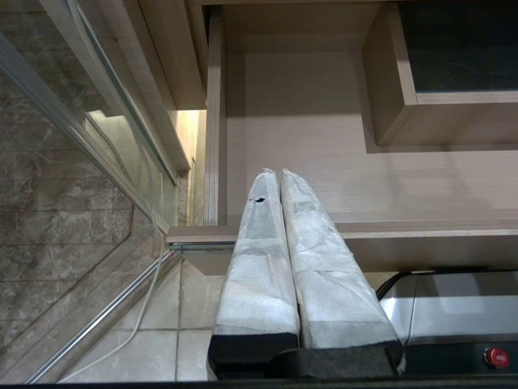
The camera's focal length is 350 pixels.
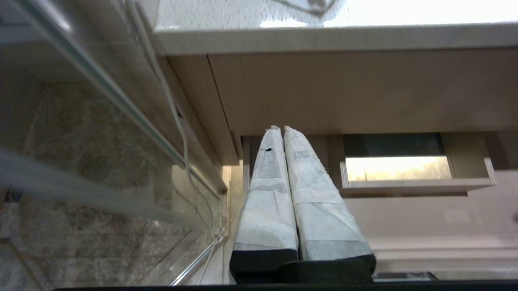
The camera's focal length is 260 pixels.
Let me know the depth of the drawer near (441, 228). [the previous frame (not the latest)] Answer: 11.9 in.
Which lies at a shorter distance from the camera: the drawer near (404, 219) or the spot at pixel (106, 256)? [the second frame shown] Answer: The drawer near (404, 219).
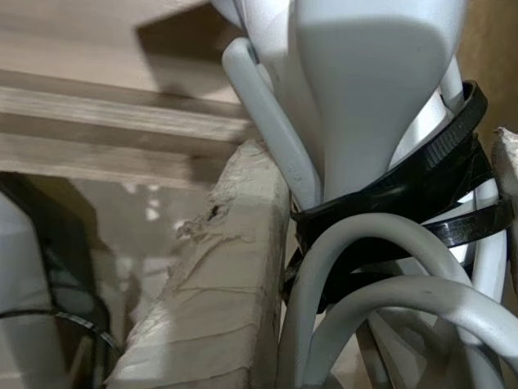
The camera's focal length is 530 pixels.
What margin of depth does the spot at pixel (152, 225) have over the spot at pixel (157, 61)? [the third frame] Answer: 10.4 in.
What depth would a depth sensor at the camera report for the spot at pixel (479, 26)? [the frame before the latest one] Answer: 10.9 in.
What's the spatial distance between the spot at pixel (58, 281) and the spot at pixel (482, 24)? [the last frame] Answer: 20.4 in.
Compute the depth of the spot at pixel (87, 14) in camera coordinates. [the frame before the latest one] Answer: 8.9 in.
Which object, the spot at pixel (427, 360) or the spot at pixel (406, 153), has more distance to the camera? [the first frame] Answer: The spot at pixel (406, 153).
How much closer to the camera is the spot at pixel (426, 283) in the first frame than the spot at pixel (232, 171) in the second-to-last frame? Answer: 21.8 in.
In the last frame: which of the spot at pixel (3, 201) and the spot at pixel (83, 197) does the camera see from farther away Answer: The spot at pixel (83, 197).
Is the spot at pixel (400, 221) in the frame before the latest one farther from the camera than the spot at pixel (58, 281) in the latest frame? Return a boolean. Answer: True
